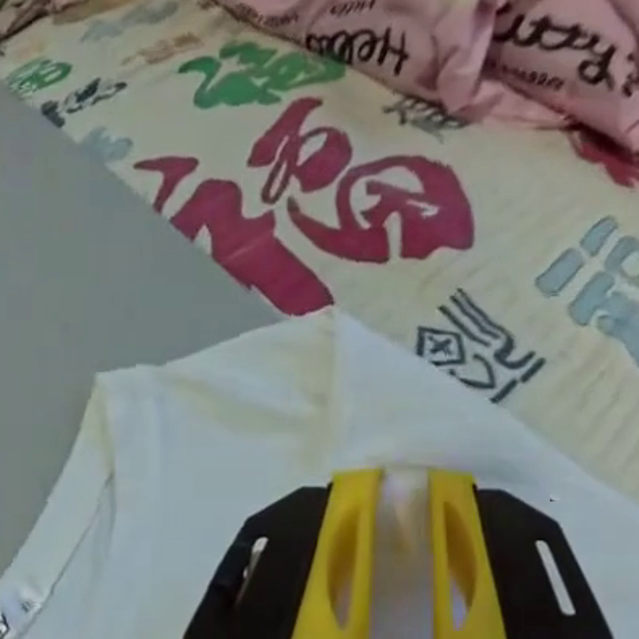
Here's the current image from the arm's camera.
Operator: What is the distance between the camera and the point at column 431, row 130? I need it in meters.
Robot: approximately 0.408 meters
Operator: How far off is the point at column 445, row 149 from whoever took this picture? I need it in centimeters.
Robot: approximately 38.8 centimeters
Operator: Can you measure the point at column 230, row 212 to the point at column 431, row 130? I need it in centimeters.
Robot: approximately 20.0 centimeters
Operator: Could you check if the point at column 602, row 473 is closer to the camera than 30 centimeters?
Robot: yes
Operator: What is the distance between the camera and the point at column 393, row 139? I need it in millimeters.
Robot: approximately 395 millimeters
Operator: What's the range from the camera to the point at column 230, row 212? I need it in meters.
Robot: approximately 0.340 meters
